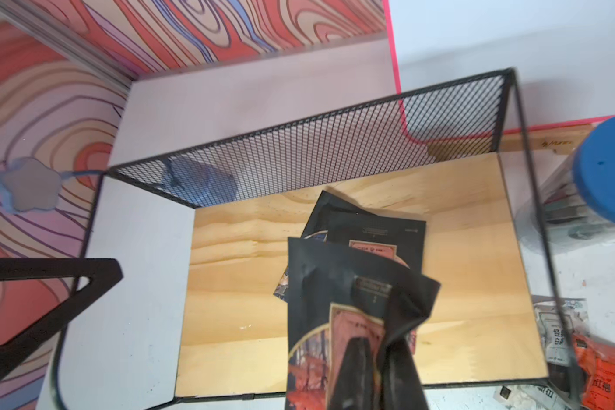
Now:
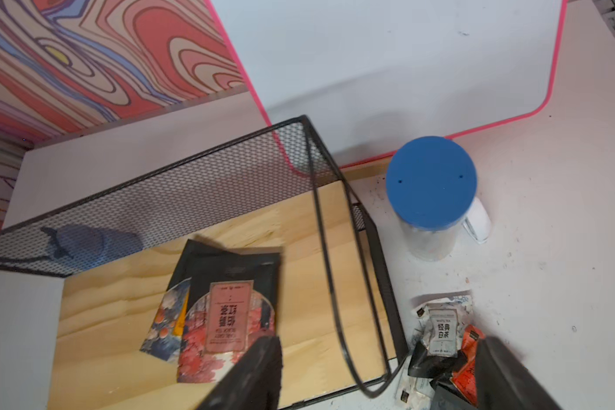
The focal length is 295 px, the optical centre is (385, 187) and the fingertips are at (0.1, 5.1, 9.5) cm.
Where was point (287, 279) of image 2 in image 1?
[431, 251]
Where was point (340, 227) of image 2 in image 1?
[497, 203]
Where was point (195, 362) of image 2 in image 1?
[333, 318]
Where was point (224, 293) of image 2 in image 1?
[364, 253]
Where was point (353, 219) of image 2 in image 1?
[507, 197]
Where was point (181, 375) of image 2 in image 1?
[318, 327]
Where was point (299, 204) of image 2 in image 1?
[444, 172]
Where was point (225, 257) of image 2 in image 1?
[363, 215]
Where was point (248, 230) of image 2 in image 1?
[386, 191]
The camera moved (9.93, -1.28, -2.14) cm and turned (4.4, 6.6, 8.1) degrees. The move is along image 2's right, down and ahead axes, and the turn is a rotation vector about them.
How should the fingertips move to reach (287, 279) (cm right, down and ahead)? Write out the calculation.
Match in image 1: (431, 251)
Lens distortion: small
Without the rotation = (431, 251) rotated by (-4.4, -6.6, -8.1) degrees = (407, 269)
Disparity in x = 407 - 287 = 120 px
Pixels from centre = 407 - 385 = 22 px
Depth = (focal length · move right - pixels from centre · move ahead) / disparity = (295 · 9.93 - 22 · (-2.14)) / 120 = (2929.35 - (-47.08)) / 120 = 2976.43 / 120 = 24.8 cm
Right of the camera ≈ -8.2 cm
Down from the camera ≈ 7.2 cm
From the fingertips = (right, down, depth) - fingertips = (-8.2, 7.2, 24.8) - (0.1, 5.1, 9.5) = (-8.3, 2.1, 15.3) cm
Is that point where the fingertips would close? no
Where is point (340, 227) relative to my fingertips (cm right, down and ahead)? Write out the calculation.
Match in image 1: (497, 203)
Lens distortion: small
Without the rotation = (497, 203) rotated by (-4.4, -6.6, -8.1) degrees = (463, 212)
Disparity in x = 463 - 340 = 123 px
Pixels from centre = 463 - 385 = 78 px
Depth = (focal length · move right - pixels from centre · move ahead) / disparity = (295 · 9.93 - 78 · (-2.14)) / 123 = (2929.35 - (-166.92)) / 123 = 3096.27 / 123 = 25.2 cm
Right of the camera ≈ -3.8 cm
Down from the camera ≈ 3.1 cm
From the fingertips = (right, down, depth) - fingertips = (-3.8, 3.1, 25.2) - (0.1, 5.1, 9.5) = (-3.9, -2.0, 15.7) cm
Is that point where the fingertips would close? no
